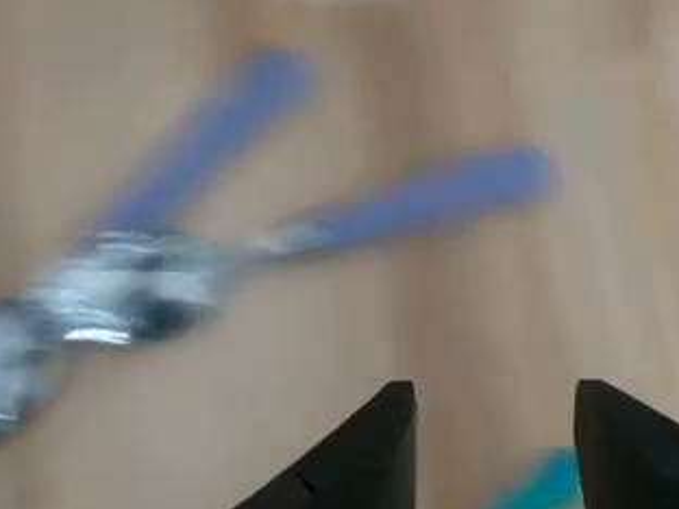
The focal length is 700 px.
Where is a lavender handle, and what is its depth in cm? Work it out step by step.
Location: (233, 116)
Opposite edges: (114, 229), (299, 57)
Size in pixels = √((299 - 114)² + (229 - 57)²) = 253 px
True size ≈ 8.4 cm
Distance = focal length × true size / size in pixels = 700 × 8.4 / 253 = 23.2 cm
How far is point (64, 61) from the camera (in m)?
0.227
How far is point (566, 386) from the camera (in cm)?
23.6
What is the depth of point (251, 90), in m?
0.235
